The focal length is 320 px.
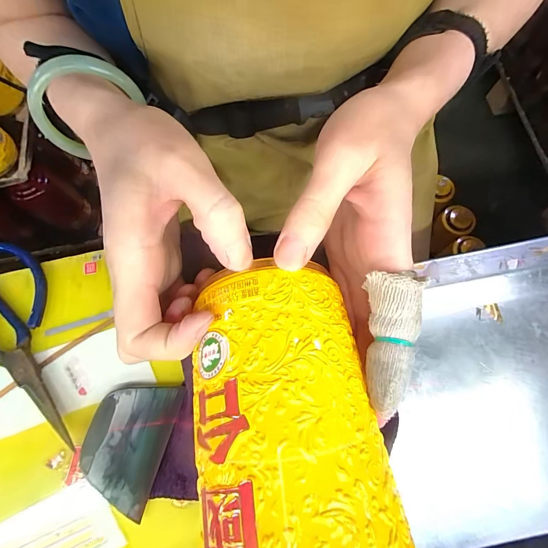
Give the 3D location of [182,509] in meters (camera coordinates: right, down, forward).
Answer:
(-0.064, 0.165, 0.221)

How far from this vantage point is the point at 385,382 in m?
0.142

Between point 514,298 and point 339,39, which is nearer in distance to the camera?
point 339,39

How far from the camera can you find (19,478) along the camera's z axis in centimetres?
22.7

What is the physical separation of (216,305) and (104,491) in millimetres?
174

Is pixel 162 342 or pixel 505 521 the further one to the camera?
pixel 505 521

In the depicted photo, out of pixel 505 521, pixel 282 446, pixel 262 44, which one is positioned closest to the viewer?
pixel 282 446

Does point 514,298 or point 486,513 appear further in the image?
point 514,298

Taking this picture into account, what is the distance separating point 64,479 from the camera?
226 millimetres

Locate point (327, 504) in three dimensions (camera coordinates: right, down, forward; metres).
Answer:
(0.019, 0.080, 0.110)

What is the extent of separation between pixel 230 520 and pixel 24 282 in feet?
0.837

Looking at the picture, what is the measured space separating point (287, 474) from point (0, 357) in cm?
24.4

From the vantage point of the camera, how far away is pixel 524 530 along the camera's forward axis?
0.213 metres

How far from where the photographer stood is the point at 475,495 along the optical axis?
8.77 inches

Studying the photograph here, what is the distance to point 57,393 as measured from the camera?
0.777 ft

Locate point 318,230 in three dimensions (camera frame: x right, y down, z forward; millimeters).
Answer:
(22, -21, 154)

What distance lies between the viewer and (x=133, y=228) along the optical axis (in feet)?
0.471

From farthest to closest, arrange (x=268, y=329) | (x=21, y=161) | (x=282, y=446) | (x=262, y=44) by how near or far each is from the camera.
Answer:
1. (x=21, y=161)
2. (x=262, y=44)
3. (x=268, y=329)
4. (x=282, y=446)

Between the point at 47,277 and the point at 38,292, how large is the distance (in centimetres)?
1.5

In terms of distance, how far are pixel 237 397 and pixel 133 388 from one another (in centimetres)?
13.9

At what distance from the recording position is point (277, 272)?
15.3cm

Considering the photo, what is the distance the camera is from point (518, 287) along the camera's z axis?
0.837 ft

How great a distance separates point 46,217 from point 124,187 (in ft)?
2.111
